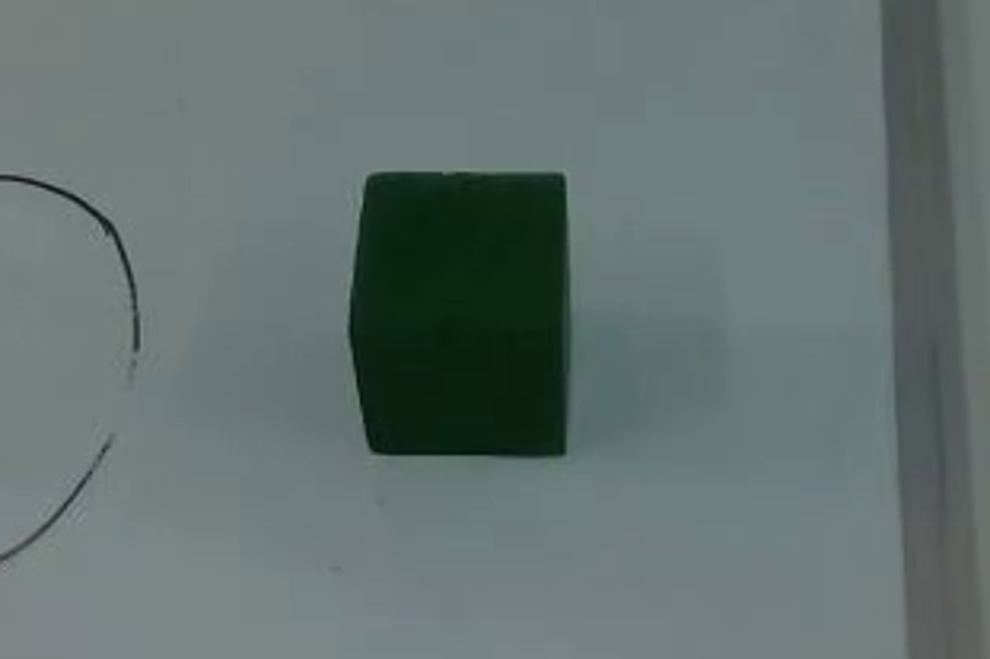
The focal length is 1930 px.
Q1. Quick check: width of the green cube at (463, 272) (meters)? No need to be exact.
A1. 0.05 meters.

